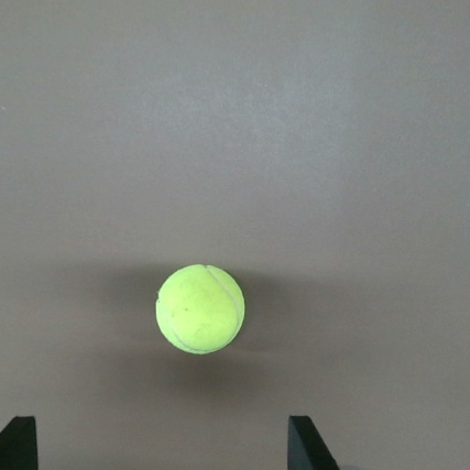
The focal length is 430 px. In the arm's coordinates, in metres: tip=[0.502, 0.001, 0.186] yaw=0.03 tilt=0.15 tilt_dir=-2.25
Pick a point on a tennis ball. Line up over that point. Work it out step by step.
Tennis ball: pixel (200, 307)
Spot straight below the gripper: (194, 312)
Offset right in the picture ≈ 0.005 m
Offset up in the picture ≈ 0.003 m
Picture right, in the arm's axes = (cos(yaw), sin(yaw)) = (cos(0.03), sin(0.03)) = (1.000, 0.030)
Picture up, in the arm's axes = (-sin(yaw), cos(yaw)) = (-0.030, 1.000)
Move = offset right * picture right + offset up * picture up = 0.005 * (1.000, 0.030) + 0.003 * (-0.030, 1.000) = (0.005, 0.003) m
Target = tip + move = (0.502, 0.001) + (0.005, 0.003) = (0.507, 0.004) m
Distance to move = sqrt(0.005^2 + 0.003^2) = 0.006 m
Already lined up (within 0.02 m)? 0.006 < 0.02, so yes
